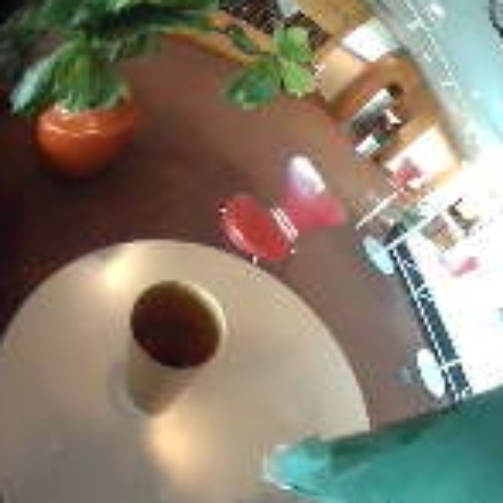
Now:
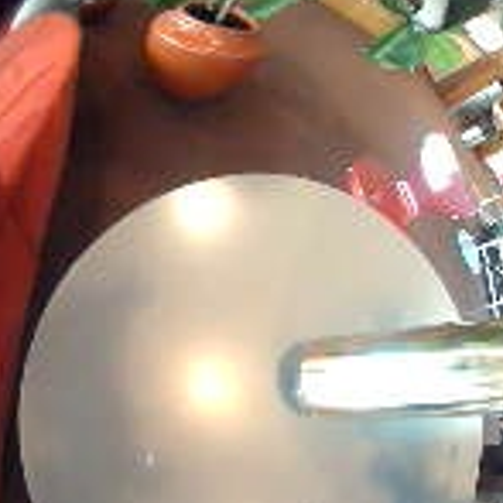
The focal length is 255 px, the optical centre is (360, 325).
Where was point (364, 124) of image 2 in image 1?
[250, 160]
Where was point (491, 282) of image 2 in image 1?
[406, 276]
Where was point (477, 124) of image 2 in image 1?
[371, 134]
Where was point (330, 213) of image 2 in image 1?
[164, 260]
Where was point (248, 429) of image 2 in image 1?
[114, 421]
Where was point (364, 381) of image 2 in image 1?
hidden
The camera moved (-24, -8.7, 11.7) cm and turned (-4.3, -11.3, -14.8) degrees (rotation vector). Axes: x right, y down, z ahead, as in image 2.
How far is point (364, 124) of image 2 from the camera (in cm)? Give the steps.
In image 1: (250, 160)
Lens distortion: too large to triangulate
Depth by eye ≈ 206.2 cm
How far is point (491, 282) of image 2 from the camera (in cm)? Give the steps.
In image 1: (406, 276)
Lens distortion: too large to triangulate
Depth by eye ≈ 323.4 cm
